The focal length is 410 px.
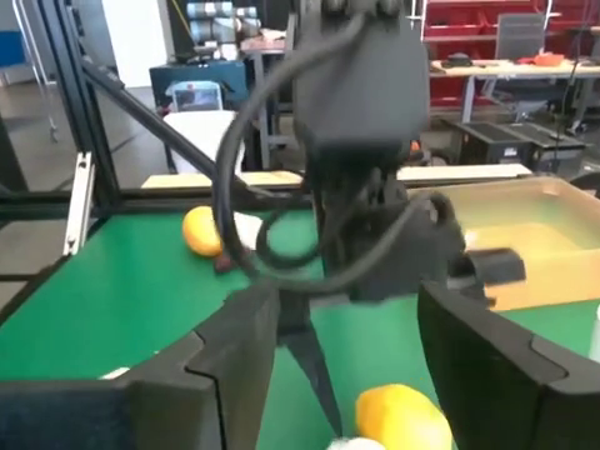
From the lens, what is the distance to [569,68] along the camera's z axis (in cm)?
307.7

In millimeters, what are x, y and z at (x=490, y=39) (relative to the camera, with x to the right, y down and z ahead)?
(1754, -1706, 3668)

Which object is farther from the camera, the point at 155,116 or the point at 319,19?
the point at 155,116

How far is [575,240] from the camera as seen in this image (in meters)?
0.50

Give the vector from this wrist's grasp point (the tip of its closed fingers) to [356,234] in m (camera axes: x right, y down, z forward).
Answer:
(0.018, -0.014, 0.116)

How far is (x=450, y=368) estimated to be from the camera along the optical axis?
86 mm

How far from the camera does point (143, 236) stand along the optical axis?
60.2 centimetres

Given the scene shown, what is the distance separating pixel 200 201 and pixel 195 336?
2.058 ft

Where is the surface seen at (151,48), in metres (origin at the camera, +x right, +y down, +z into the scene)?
(-1.457, -1.741, 4.038)

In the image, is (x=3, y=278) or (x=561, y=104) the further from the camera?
(x=561, y=104)

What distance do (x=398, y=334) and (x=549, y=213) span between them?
0.32 meters

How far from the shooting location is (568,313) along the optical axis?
39.9 centimetres

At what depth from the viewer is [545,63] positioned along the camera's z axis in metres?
3.20

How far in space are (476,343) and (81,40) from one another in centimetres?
66.1

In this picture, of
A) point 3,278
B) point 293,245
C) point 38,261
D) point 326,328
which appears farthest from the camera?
point 38,261

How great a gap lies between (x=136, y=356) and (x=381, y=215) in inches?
11.20

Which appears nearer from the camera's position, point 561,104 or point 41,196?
point 41,196

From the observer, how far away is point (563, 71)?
3007 millimetres

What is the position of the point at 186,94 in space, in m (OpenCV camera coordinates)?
(-0.800, -0.925, 2.906)

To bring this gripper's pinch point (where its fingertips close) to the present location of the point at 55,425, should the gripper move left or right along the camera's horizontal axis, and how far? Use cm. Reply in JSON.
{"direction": "left", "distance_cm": 3.6}

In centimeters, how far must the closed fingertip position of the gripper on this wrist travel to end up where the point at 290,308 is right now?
12.6

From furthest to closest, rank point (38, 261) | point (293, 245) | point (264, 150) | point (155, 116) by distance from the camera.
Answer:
point (264, 150) > point (38, 261) > point (155, 116) > point (293, 245)

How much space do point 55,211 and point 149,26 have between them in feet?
12.91

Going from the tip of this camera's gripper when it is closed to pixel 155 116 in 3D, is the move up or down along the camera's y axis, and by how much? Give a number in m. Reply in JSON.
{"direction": "up", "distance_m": 0.179}

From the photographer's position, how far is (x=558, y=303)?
410 millimetres

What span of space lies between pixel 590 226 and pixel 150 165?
119.16 inches

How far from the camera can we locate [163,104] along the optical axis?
2.97 metres
